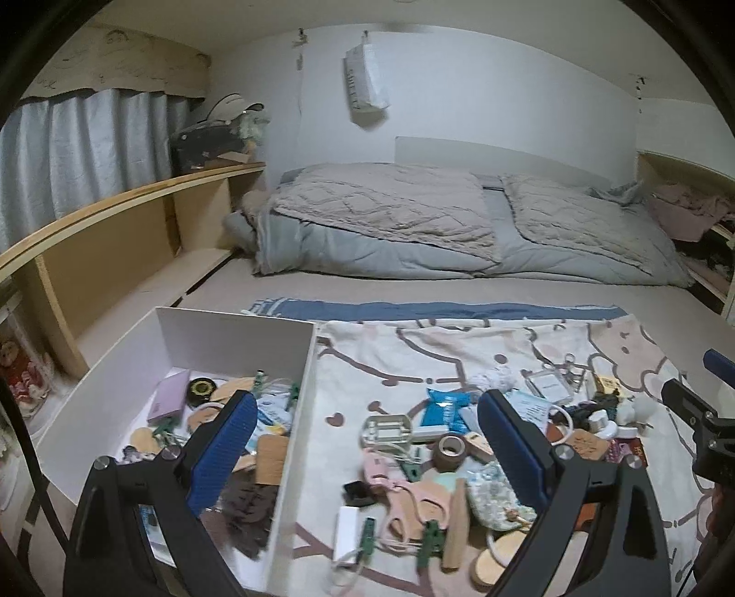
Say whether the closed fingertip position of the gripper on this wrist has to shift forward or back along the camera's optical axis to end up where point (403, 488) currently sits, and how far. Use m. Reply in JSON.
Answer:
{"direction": "forward", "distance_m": 0.118}

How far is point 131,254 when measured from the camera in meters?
0.627

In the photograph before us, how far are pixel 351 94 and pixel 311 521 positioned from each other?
121.2cm

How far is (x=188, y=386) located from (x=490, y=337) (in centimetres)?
49.8

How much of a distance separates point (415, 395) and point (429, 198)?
653mm

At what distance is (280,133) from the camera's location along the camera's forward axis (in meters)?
0.969

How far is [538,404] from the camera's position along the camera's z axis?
0.320 meters

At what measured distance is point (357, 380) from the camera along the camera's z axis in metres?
0.419

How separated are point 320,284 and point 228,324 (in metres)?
0.389

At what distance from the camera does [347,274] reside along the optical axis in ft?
2.502

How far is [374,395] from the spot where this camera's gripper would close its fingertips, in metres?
0.277

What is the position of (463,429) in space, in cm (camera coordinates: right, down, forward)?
(12.6, 14.7, 32.7)

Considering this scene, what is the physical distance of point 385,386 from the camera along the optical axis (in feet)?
1.347

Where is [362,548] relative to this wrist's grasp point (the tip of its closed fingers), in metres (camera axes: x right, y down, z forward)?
(-0.002, 0.174, 0.059)

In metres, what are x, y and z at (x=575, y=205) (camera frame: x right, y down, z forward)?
(0.779, -0.406, 0.773)

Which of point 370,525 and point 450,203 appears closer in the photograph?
point 370,525

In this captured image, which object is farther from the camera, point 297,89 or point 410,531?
point 297,89

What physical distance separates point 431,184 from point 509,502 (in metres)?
0.908

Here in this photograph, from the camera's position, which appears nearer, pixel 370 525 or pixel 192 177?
pixel 370 525

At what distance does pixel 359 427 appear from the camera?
0.347 m

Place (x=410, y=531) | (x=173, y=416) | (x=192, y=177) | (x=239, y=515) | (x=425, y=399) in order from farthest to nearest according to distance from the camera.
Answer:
(x=192, y=177)
(x=425, y=399)
(x=173, y=416)
(x=410, y=531)
(x=239, y=515)

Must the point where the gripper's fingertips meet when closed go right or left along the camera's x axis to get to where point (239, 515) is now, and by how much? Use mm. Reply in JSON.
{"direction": "left", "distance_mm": 110}

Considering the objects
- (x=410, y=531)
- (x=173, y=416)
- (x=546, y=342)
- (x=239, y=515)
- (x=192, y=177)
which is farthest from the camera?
(x=192, y=177)

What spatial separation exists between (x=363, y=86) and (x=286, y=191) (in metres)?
0.513

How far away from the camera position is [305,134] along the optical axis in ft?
3.184

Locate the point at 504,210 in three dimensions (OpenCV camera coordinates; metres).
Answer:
(0.513, -0.384, 0.897)

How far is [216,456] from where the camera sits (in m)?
0.074
